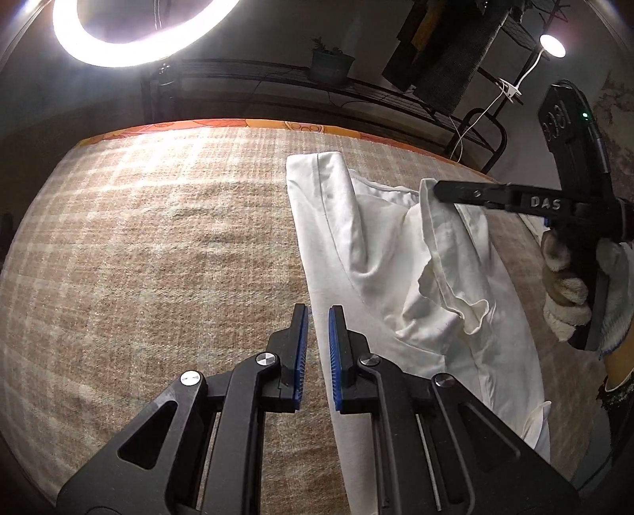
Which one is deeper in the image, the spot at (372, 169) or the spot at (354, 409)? the spot at (372, 169)
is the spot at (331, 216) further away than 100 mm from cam yes
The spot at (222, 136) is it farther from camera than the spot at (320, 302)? yes
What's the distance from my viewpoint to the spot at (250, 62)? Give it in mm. around 714 mm
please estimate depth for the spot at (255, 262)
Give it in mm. around 175 mm
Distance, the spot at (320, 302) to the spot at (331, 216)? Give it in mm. around 71 mm
